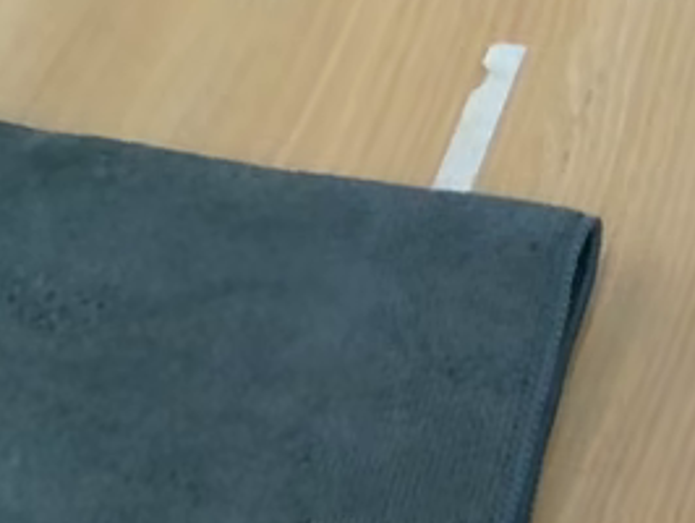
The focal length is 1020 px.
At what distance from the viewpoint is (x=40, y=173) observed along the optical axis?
1.101 ft

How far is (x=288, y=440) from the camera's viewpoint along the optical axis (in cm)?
26.8

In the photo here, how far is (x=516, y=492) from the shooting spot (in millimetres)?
248

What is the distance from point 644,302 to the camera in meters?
0.282

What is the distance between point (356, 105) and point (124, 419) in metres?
0.128

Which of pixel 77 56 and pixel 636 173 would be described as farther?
pixel 77 56

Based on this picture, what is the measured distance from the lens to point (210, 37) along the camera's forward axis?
14.37 inches

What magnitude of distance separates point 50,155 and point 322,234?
0.106m

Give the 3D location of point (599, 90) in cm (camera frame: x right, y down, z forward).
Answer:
(7.8, -5.3, 32.0)

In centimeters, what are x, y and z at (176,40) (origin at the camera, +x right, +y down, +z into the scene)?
(-6.2, -7.9, 36.8)

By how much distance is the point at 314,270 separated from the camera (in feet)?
0.955

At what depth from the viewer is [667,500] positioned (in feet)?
0.831

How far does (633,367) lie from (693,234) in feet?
0.147

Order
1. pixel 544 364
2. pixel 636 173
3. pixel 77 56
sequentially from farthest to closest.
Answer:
pixel 77 56, pixel 636 173, pixel 544 364

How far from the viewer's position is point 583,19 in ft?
1.097

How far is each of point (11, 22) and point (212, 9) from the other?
0.272ft

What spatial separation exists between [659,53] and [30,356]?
21.5 centimetres

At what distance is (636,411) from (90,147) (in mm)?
194

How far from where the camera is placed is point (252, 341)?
28.5cm

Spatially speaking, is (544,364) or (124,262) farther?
(124,262)

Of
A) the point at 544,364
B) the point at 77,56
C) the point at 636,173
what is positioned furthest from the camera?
the point at 77,56

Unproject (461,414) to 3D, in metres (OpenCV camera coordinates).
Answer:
(0.029, 0.039, 0.260)
